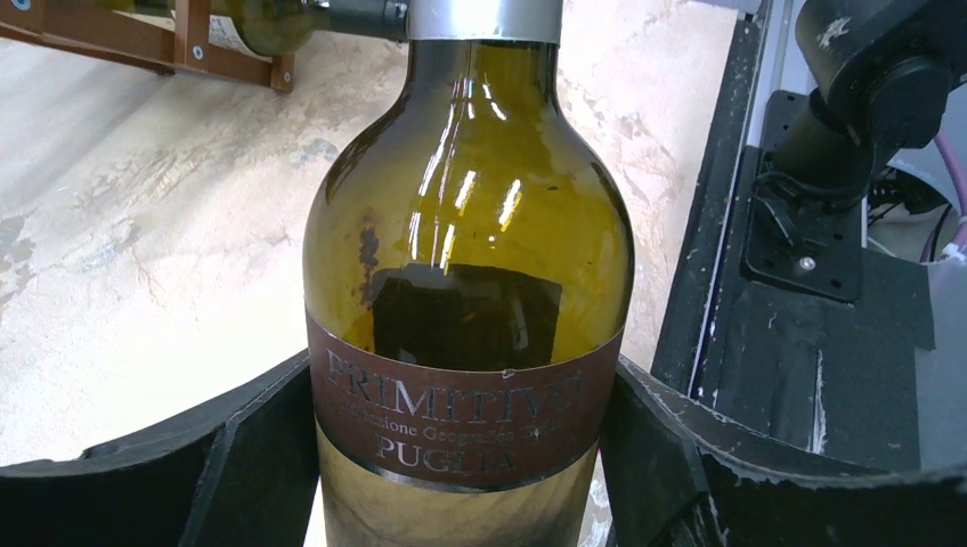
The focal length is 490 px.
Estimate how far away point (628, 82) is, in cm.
43.3
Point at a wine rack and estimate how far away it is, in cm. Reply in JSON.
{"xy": [68, 25], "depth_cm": 23.5}
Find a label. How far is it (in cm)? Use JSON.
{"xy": [448, 430], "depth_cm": 9.0}
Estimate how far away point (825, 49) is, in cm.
26.6
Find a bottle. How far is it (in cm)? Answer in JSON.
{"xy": [468, 250], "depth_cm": 8.4}
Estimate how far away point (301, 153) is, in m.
0.381
